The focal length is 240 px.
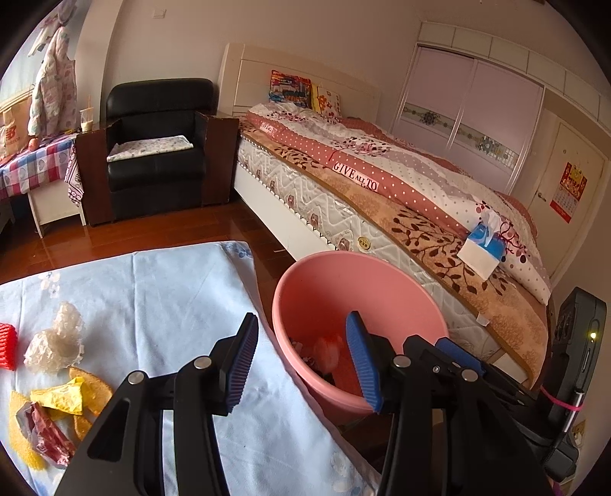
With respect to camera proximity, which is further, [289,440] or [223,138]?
[223,138]

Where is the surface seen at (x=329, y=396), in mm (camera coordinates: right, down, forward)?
(22, 119, 179)

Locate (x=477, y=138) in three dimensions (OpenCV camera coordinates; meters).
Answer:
(1.943, -1.360, 1.846)

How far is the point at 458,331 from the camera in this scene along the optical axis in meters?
0.458

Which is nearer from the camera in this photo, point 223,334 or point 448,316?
point 223,334

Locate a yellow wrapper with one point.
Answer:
(63, 395)

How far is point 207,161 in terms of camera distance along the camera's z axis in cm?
114.0

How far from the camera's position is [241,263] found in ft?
1.037

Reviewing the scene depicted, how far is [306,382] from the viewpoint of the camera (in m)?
0.204

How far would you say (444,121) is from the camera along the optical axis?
2.105 meters

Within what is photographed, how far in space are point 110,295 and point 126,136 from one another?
1472 mm

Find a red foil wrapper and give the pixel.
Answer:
(46,431)

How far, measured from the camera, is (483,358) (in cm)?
40.9

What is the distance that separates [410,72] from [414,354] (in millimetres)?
3540

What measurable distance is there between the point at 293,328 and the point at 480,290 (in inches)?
16.20

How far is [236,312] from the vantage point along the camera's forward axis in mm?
253

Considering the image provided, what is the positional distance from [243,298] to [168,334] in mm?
96

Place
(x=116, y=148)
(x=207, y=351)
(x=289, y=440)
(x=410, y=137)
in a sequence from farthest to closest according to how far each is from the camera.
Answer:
(x=410, y=137) → (x=116, y=148) → (x=207, y=351) → (x=289, y=440)

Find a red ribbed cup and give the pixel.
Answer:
(8, 345)

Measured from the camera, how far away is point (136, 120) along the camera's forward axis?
104.5 cm
